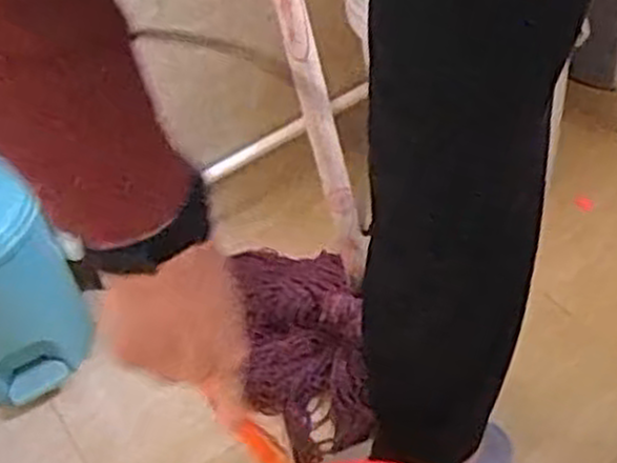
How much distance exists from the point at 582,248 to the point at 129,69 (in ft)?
2.77

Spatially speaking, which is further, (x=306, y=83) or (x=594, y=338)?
(x=594, y=338)

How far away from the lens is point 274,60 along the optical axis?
1099 mm

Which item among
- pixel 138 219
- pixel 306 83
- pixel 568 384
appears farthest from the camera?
pixel 568 384

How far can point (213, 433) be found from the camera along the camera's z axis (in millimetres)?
970

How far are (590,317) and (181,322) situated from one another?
2.270ft

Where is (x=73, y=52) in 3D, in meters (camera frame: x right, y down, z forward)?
(-0.098, -0.075, 0.362)

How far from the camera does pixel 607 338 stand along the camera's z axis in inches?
39.56

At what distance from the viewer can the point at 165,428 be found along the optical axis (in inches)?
38.45

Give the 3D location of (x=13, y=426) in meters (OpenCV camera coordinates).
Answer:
(-0.352, 0.235, 1.016)

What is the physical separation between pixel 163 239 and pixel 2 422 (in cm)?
67.9

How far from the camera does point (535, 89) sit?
0.60 meters

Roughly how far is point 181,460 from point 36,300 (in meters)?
0.26

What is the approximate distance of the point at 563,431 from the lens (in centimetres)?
91.8

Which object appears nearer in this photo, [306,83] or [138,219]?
[138,219]

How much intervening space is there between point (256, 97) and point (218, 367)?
63.7 cm

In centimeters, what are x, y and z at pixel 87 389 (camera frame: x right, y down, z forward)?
(-26.9, 19.5, 103.3)

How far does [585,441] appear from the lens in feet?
2.97

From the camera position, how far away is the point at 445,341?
0.71m

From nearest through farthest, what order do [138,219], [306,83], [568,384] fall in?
[138,219] < [306,83] < [568,384]

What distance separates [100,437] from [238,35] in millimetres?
515

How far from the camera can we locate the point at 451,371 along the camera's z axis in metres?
0.73
